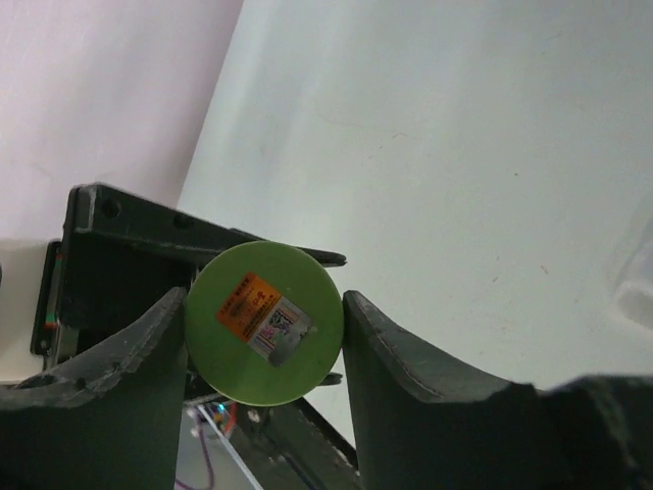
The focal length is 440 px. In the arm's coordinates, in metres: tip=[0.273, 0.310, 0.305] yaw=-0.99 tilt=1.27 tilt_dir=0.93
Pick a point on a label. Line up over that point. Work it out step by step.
Label: at (258, 313)
Where the gripper would land: (268, 297)
Error right in the picture ≈ 0.011 m (measured parallel to the ground, though from here the point appears left of the landing spot)
Error up in the picture ≈ -0.006 m
Picture right, in the arm's axes = (cos(yaw), sin(yaw)) = (cos(-0.99), sin(-0.99)) = (0.549, -0.836)
Picture up, in the arm's axes = (-sin(yaw), cos(yaw)) = (0.836, 0.549)
Move = error right * picture right + error up * picture up = 0.011 * (0.549, -0.836) + (-0.006) * (0.836, 0.549) = (0.001, -0.012) m
Goal = tip + move = (0.273, 0.310) + (0.001, -0.012) = (0.274, 0.298) m
Length of the move = sqrt(0.001^2 + (-0.012)^2) = 0.012 m
Lined up before the move (within 0.02 m)? 0.012 < 0.02, so yes
